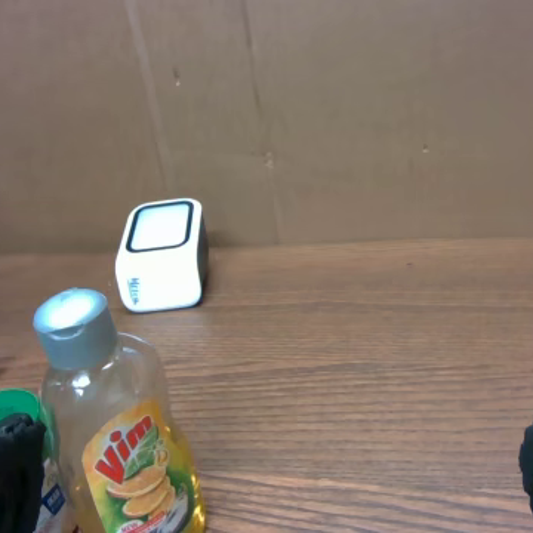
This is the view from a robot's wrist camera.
<question>how far left-right is the yellow bottle seen at x=120, y=436 relative to the hand
Tell me briefly.</question>
<answer>3.2 inches to the left to line up with the yellow bottle seen at x=120, y=436.</answer>
<question>Still short of the yellow bottle seen at x=120, y=436 after the jaws advance 5.1 inches straight ahead? Reply YES or NO.</question>
<answer>NO</answer>
